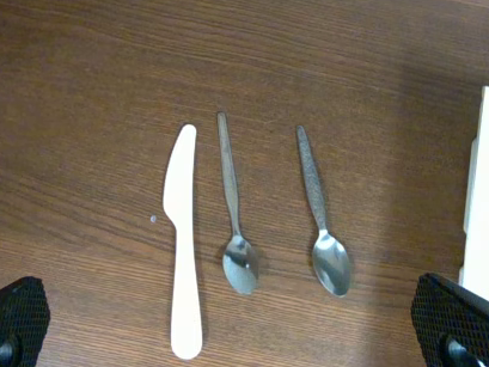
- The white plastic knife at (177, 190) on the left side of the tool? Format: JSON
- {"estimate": true}
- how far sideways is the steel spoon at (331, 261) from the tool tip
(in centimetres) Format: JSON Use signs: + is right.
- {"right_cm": 7.6}
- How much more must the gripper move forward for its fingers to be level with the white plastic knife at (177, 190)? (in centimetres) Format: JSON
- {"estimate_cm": 19.2}
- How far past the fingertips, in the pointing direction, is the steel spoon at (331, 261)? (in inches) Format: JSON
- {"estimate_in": 6.4}
